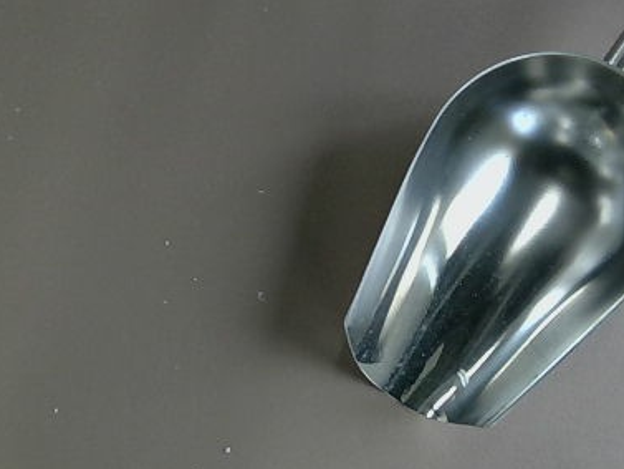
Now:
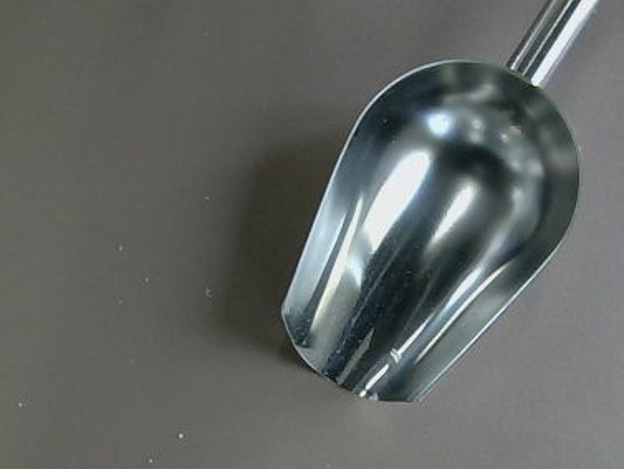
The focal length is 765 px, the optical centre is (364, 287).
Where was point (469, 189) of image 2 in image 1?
[553, 195]
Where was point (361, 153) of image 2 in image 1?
[437, 149]
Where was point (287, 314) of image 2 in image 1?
[349, 324]
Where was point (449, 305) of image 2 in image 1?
[526, 324]
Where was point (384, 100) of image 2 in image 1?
[467, 93]
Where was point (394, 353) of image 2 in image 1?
[462, 374]
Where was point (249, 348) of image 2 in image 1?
[303, 358]
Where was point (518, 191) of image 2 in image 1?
[608, 199]
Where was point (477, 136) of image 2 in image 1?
[565, 137]
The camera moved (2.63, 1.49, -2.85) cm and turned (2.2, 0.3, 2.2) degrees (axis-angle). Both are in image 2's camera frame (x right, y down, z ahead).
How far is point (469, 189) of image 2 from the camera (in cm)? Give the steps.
Same point in image 1: (553, 195)
Lens distortion: small
With the camera's turn undone = (553, 195) rotated by (-2.2, -0.3, -2.2) degrees = (545, 218)
Disparity in x = 545 - 469 = 76 px
Pixels from centre = 545 - 364 = 181 px
Depth = (focal length × move right - pixels from centre × move ahead) / disparity = (765 × 2.63 - 181 × (-2.85)) / 76 = (2011.95 - (-515.85)) / 76 = 2527.8 / 76 = 33.3 cm
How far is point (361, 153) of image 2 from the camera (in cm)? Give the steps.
Same point in image 1: (437, 149)
Lens distortion: small
With the camera's turn undone = (437, 149) rotated by (-2.2, -0.3, -2.2) degrees = (428, 177)
Disparity in x = 428 - 361 = 67 px
Pixels from centre = 428 - 364 = 64 px
Depth = (focal length × move right - pixels from centre × move ahead) / disparity = (765 × 2.63 - 64 × (-2.85)) / 67 = (2011.95 - (-182.4)) / 67 = 2194.35 / 67 = 32.8 cm
